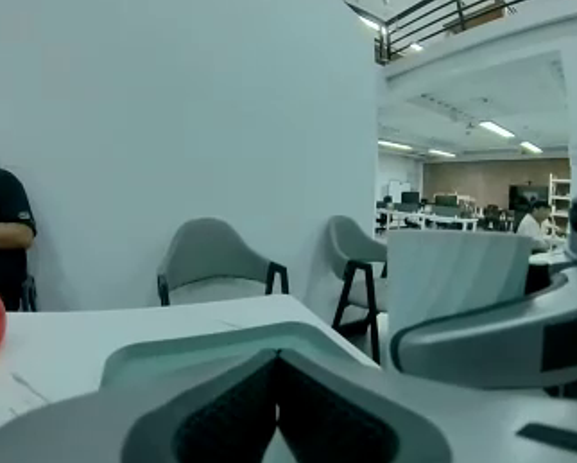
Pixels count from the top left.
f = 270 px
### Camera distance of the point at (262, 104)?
48.1 in

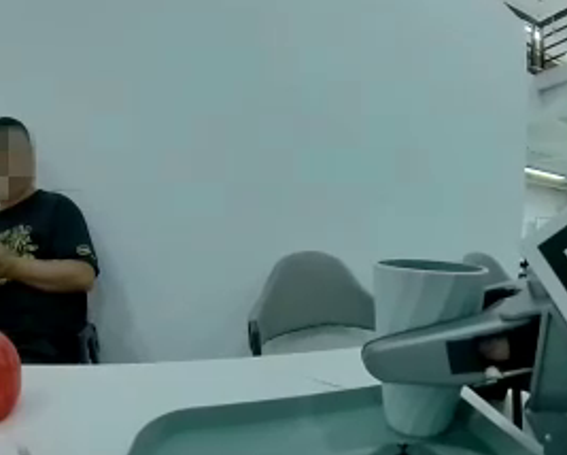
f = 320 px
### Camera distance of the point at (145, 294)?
43.8 in

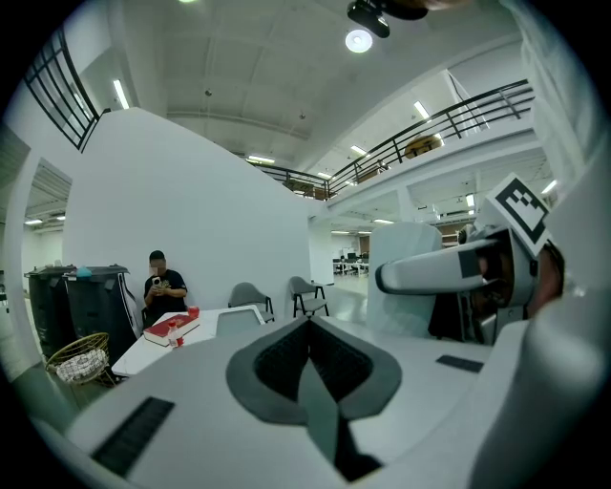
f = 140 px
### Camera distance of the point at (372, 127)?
171.0 in

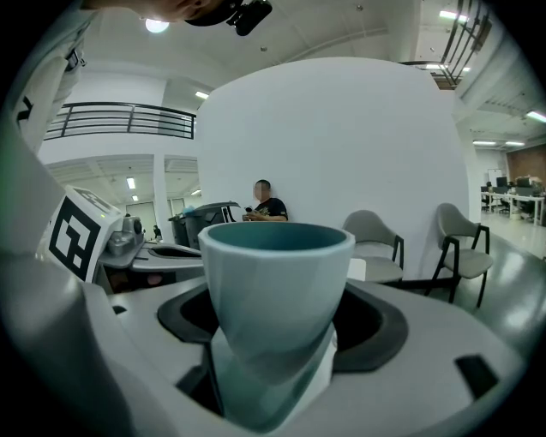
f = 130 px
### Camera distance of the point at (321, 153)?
42.9 in

